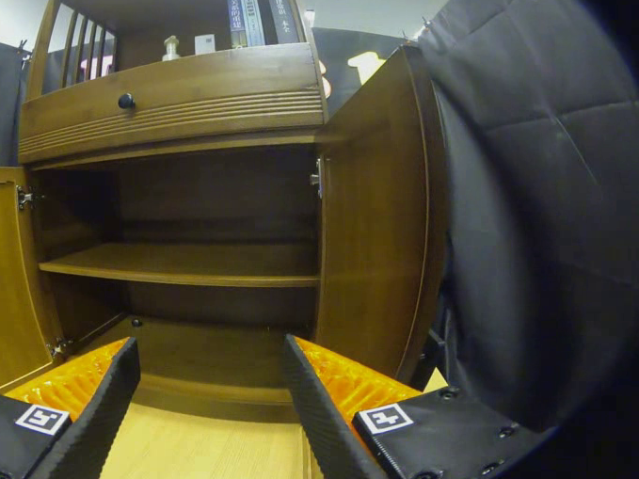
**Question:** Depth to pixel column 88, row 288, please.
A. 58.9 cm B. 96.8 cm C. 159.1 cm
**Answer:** A. 58.9 cm

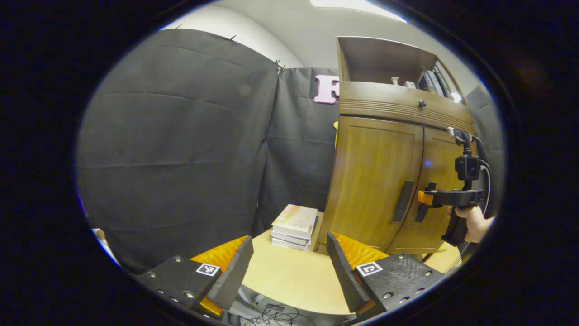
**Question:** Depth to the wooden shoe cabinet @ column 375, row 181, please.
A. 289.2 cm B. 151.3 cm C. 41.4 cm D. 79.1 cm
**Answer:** C. 41.4 cm

